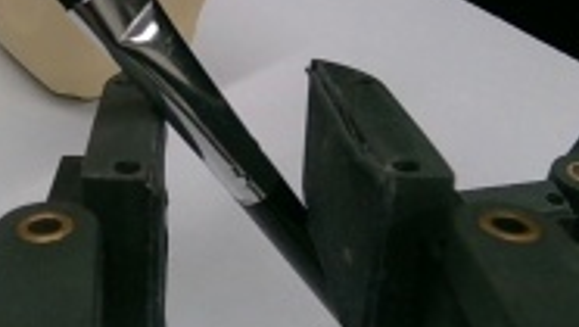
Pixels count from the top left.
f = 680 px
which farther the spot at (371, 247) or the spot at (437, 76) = spot at (437, 76)
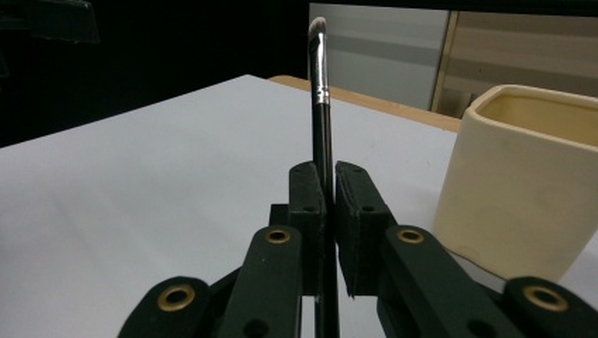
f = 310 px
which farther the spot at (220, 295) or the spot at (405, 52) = spot at (405, 52)
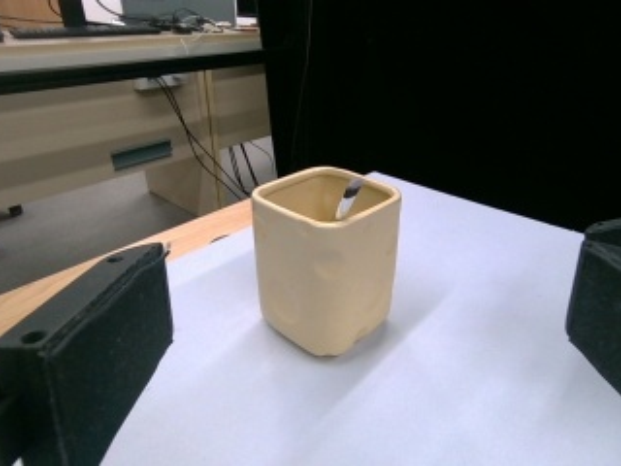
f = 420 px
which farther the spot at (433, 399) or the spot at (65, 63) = spot at (65, 63)
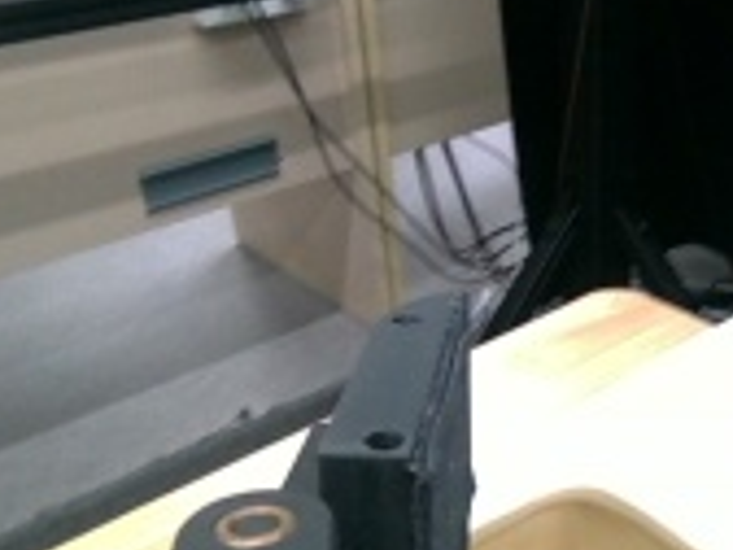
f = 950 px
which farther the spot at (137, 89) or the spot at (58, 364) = spot at (58, 364)
